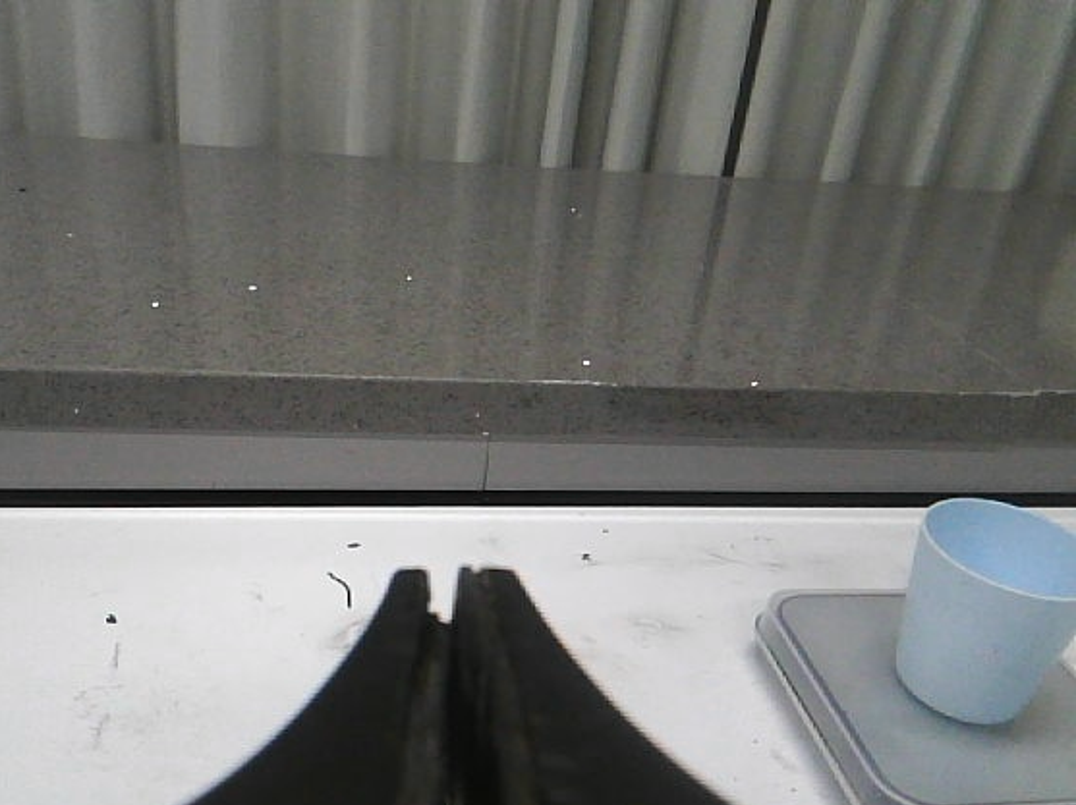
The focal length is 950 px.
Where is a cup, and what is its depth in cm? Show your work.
Location: (988, 622)
Edge pixels: (969, 720), (1012, 506)
Span in pixels = sqrt((1012 - 969)^2 + (720 - 506)^2) = 218 px
Physical span ≈ 10.0 cm
Depth = focal length * physical span / span in pixels = 950 * 10.0 / 218 = 43.6 cm
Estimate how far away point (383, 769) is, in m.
0.074
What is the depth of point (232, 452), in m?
0.601
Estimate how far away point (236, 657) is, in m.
0.494
